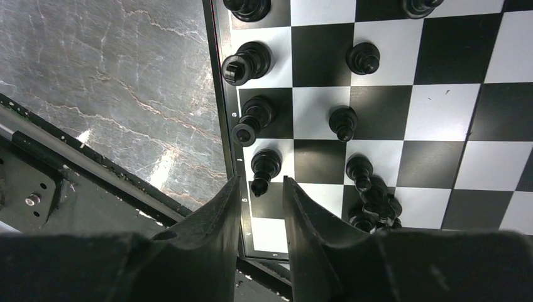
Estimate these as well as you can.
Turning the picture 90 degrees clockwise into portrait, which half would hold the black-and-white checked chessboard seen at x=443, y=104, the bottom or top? Bottom.
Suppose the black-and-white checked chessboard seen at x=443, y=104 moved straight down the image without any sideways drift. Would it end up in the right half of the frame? Yes.
